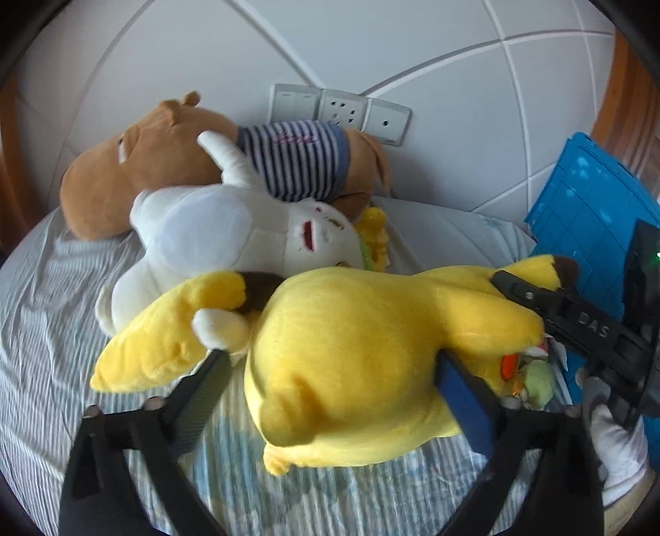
The point at (153, 335) appears at a camera distance of 100 mm.
Seen from the camera, the point at (533, 203) lies at a depth of 600 mm.
Between the point at (493, 285) and the point at (530, 328), the one that lies farther from the camera is the point at (493, 285).
The depth of the point at (236, 126) exceeds that of the point at (305, 316) by 170 mm.
